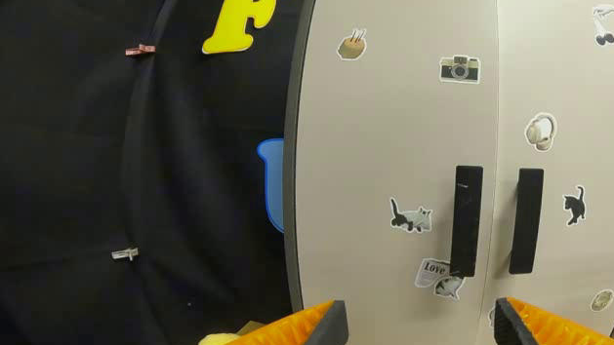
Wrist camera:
Next, the distance between pixel (262, 104) and the shoe cabinet at (470, 145).
About 67.2 cm
Checking: how far is pixel (467, 10) from pixel (542, 56)?
About 12.0 cm
If I drew a straight line from pixel (416, 10) to pixel (596, 153), how long would it be?
About 31.7 cm
Give me the range from the camera to the shoe cabinet at (470, 145).
About 31.9 cm
What is the distance between the camera and pixel (467, 10)?
About 31.0 cm
Which object lies further away from the lens, pixel (542, 56) or pixel (234, 287)?
Pixel (234, 287)
Is pixel (416, 10) nearer the camera than pixel (172, 135) is? (yes/no)
Yes
